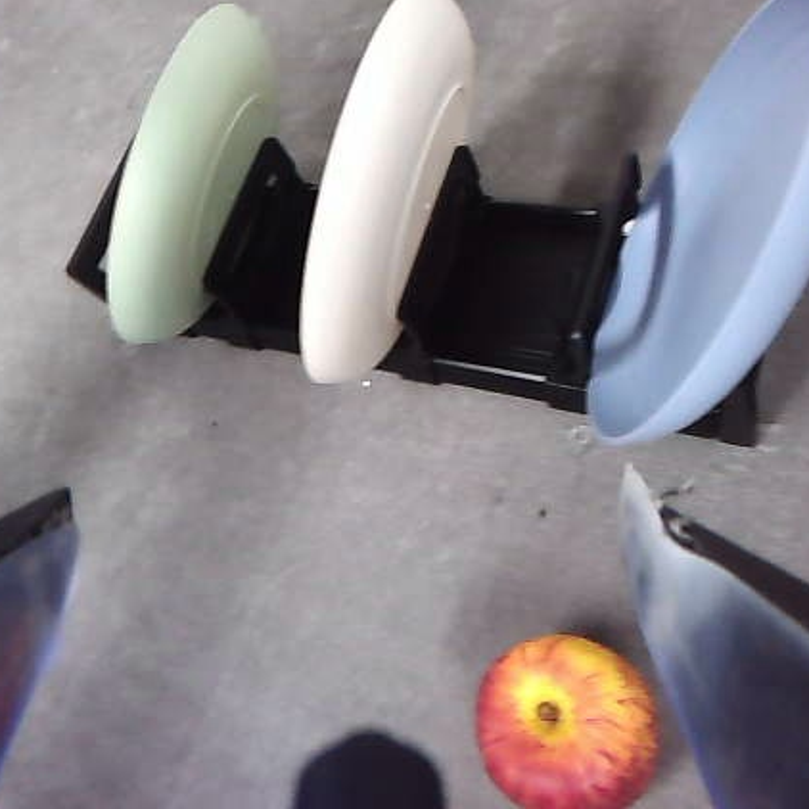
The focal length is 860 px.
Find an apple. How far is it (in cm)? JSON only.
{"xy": [564, 704], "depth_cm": 34.4}
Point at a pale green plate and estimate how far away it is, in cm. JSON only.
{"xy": [211, 110], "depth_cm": 42.7}
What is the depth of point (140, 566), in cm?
51.9
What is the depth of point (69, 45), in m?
0.800
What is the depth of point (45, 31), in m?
0.827
